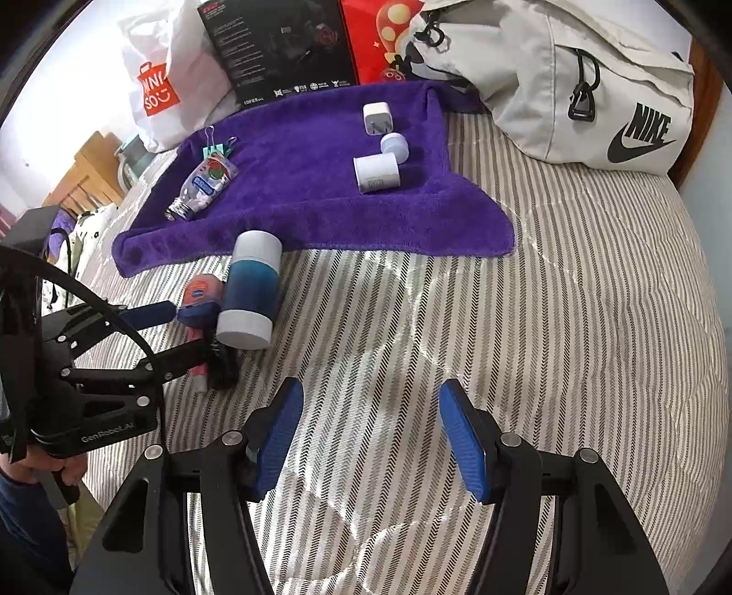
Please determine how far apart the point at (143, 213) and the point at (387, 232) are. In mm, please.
Looks like 288 millimeters.
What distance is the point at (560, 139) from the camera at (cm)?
Approximately 17.0 centimeters.
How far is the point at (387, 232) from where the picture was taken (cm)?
It's roughly 17.5 centimeters from the lens.
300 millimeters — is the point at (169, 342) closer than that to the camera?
Yes.
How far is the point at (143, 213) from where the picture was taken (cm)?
Roughly 23.2 centimeters from the viewpoint.
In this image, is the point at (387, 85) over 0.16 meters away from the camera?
Yes.
